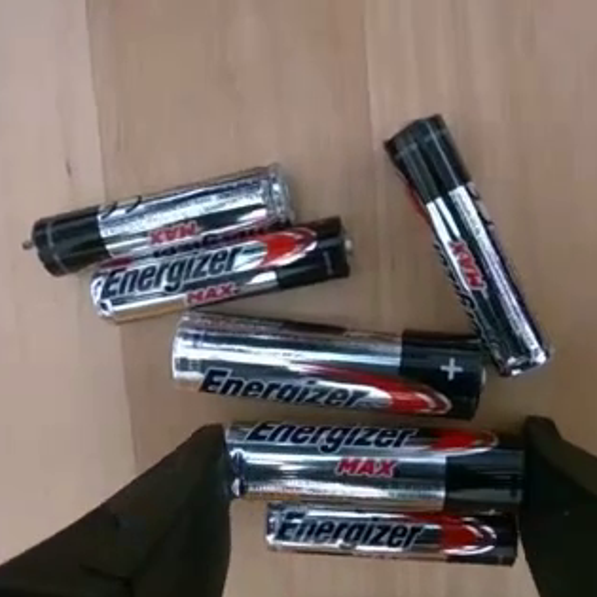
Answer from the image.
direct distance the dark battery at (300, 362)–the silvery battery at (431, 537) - 0.033 meters
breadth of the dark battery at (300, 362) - 0.011 meters
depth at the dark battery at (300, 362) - 0.087 meters
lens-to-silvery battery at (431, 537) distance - 0.091 meters
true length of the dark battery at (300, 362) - 0.045 meters
